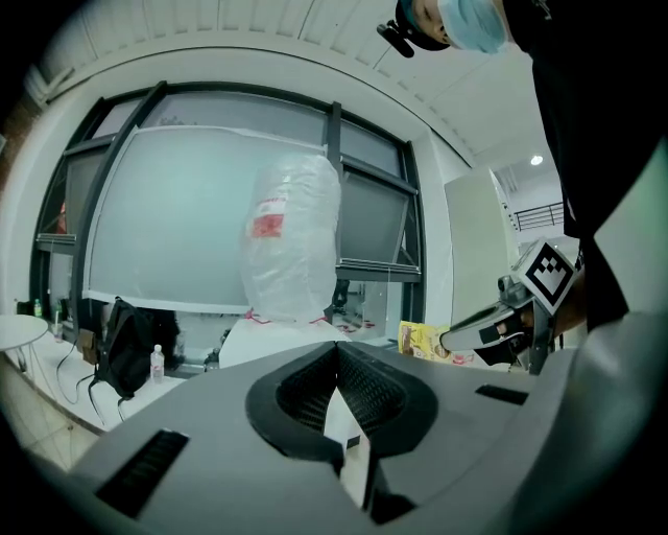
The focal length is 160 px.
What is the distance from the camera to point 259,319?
1.248 feet

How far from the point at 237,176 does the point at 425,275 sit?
169.5 cm

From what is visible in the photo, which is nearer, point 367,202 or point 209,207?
point 209,207

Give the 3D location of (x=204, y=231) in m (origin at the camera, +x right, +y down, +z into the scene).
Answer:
(-0.777, -0.205, 0.767)

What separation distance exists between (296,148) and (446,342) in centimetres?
138.4

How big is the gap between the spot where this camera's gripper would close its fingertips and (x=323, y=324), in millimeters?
401

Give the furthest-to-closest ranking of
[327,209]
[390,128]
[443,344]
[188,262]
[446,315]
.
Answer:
1. [390,128]
2. [446,315]
3. [188,262]
4. [327,209]
5. [443,344]

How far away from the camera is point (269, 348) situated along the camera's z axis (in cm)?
29.6

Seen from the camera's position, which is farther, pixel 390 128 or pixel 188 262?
pixel 390 128

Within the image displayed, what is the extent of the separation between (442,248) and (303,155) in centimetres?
132.7

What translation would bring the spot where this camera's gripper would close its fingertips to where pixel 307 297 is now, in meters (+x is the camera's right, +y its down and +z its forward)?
(-0.067, 0.014, 0.219)

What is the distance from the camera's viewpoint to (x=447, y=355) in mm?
174

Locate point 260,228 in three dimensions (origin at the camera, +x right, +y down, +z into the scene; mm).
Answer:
(-173, -88, 341)

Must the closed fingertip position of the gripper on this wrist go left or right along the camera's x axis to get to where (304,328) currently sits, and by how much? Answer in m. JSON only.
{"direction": "left", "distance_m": 0.088}

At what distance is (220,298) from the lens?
0.797m

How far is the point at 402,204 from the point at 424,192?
0.262 metres

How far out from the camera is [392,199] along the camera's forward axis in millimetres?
1422

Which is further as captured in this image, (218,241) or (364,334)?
(364,334)

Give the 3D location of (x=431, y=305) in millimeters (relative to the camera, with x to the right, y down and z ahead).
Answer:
(861, 354, 1253)

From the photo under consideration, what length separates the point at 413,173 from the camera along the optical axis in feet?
4.889

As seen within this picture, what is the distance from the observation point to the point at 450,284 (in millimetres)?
1115

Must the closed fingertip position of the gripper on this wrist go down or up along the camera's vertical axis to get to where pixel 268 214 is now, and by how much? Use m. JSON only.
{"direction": "up", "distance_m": 0.175}

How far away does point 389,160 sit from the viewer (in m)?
1.547

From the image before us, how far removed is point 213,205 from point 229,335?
2.833 ft

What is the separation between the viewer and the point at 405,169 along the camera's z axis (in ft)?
5.208

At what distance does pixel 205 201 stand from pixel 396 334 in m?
2.022

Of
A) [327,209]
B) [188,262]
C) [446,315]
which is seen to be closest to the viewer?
[327,209]
